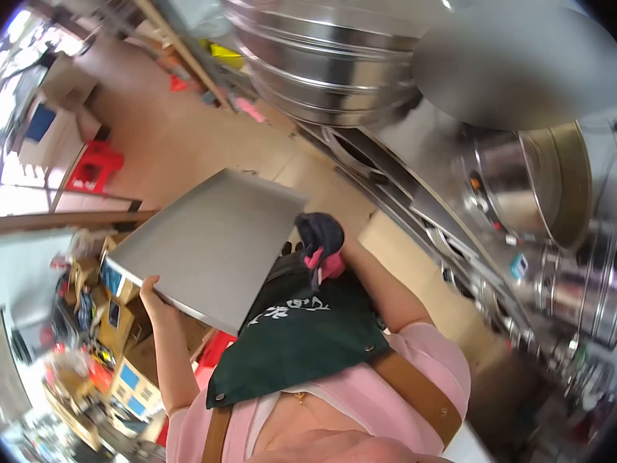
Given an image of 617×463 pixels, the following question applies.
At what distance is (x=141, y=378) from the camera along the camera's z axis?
23.45 inches

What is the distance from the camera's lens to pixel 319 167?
4.270ft

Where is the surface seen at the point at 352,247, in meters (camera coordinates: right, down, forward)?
(0.079, 0.029, 0.418)

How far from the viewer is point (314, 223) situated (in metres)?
0.40

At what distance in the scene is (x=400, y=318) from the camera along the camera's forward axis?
1.321 feet

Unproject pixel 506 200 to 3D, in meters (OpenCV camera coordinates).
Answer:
(0.512, -0.087, 0.448)

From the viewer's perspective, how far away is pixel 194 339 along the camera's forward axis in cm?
99.4

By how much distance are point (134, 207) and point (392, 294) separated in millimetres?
1554

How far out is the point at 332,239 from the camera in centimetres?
39.3

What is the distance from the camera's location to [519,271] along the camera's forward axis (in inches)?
23.37

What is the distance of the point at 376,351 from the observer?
8.83 inches

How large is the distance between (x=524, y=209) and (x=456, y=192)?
0.25 meters

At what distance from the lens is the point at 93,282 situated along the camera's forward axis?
0.72 m

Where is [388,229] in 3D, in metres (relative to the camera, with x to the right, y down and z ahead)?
(0.508, -0.016, 1.452)
